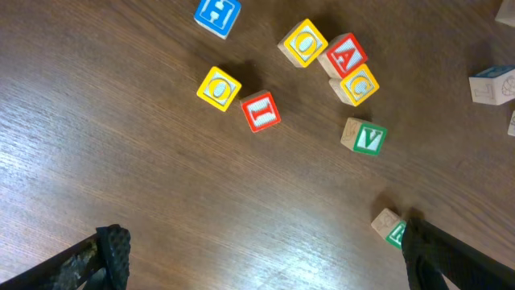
**Question:** fingertips to the blue cube at (x=217, y=12), full move in tool frame pls
(Unit: mm) No need to be exact.
**Answer:** 33mm left, then 76mm up, then 172mm forward

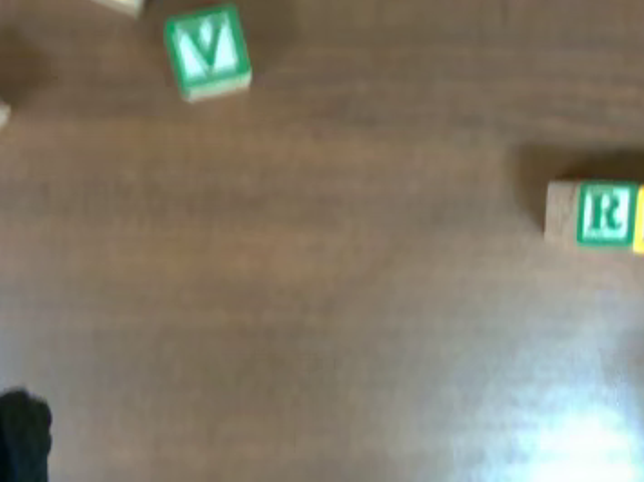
**Question:** fingertips to the green-faced cube at (x=202, y=35), full move in tool frame pls
(Unit: mm) No need to be exact.
**Answer:** 57mm left, then 30mm up, then 183mm forward

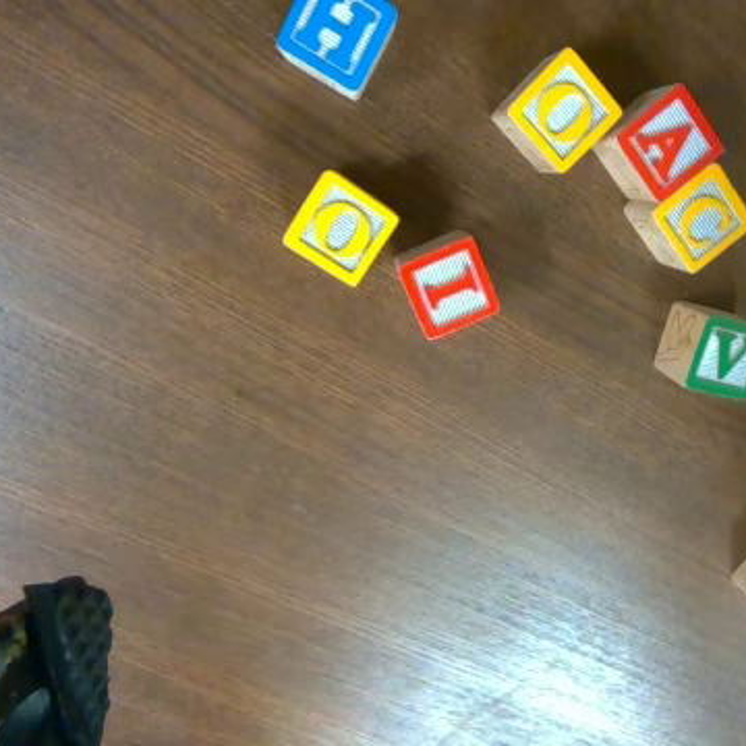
**Question:** fingertips to the blue cube at (x=336, y=34), full move in tool frame pls
(Unit: mm) No need to be exact.
**Answer:** 33mm left, then 76mm up, then 173mm forward

